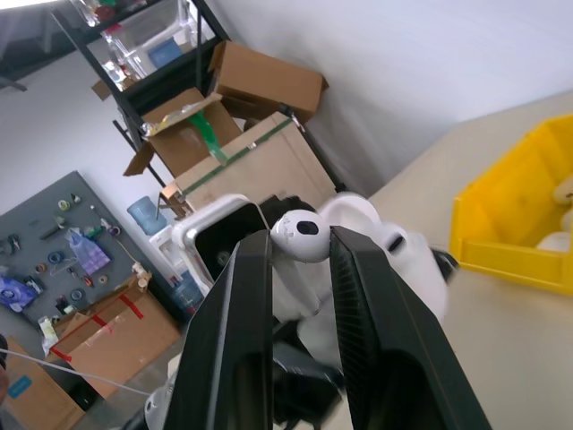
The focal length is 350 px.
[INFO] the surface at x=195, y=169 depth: 89.8 cm
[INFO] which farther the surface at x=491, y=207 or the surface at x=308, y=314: the surface at x=491, y=207
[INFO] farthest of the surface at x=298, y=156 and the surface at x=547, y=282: the surface at x=298, y=156
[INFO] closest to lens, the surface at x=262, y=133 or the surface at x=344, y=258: the surface at x=344, y=258
